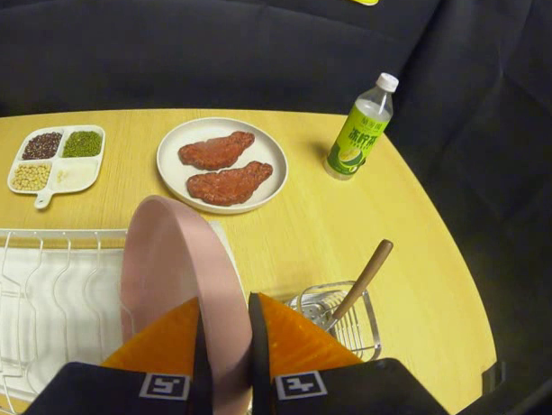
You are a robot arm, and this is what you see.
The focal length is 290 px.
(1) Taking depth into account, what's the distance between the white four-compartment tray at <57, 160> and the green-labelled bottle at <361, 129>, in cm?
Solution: 48.7 cm.
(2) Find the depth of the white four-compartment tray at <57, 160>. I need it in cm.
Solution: 36.9 cm.
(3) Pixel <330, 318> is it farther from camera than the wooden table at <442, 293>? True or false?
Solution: False.
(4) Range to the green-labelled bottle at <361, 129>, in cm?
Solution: 43.0 cm.
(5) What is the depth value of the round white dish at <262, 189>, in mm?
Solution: 436 mm.
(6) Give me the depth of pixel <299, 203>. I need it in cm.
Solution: 45.0 cm.
